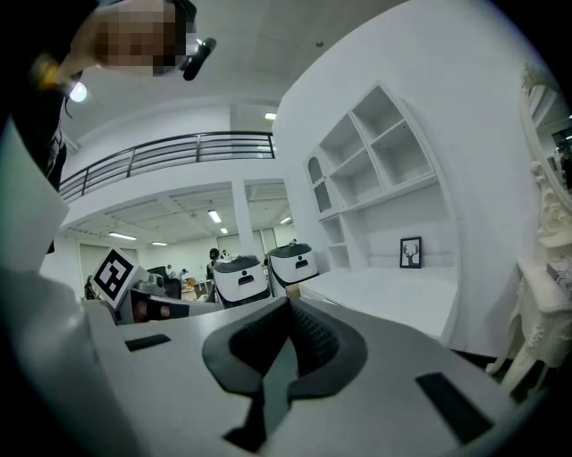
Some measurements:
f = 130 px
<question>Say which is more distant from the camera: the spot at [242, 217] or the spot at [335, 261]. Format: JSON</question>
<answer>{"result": "spot at [242, 217]"}</answer>
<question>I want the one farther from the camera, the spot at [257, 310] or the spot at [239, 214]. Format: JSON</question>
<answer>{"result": "spot at [239, 214]"}</answer>
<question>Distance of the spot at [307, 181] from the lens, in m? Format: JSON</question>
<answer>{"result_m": 1.88}</answer>
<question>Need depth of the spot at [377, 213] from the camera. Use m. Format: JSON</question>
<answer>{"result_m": 0.99}</answer>
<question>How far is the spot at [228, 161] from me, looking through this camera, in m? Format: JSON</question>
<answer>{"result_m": 2.27}</answer>
